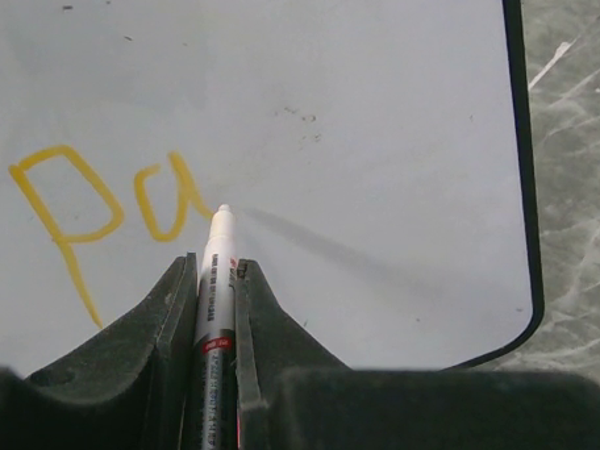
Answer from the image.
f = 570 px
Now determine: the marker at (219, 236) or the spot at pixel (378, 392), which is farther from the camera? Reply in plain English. Seen from the camera, of the marker at (219, 236) and the spot at pixel (378, 392) the further one is the marker at (219, 236).
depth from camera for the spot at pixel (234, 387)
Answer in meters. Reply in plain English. The z-distance from the camera to the spot at pixel (234, 387) is 0.097 m.
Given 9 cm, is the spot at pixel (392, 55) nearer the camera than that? no
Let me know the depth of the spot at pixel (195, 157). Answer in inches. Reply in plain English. From the viewpoint of this photo, the spot at pixel (195, 157) is 7.5 in away.
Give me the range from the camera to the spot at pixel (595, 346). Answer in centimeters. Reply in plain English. Relative to the camera, the spot at pixel (595, 346) sits at a depth of 31.2 cm.
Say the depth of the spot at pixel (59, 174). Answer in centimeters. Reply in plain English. The estimated depth of the spot at pixel (59, 174) from the camera is 18.2 cm.
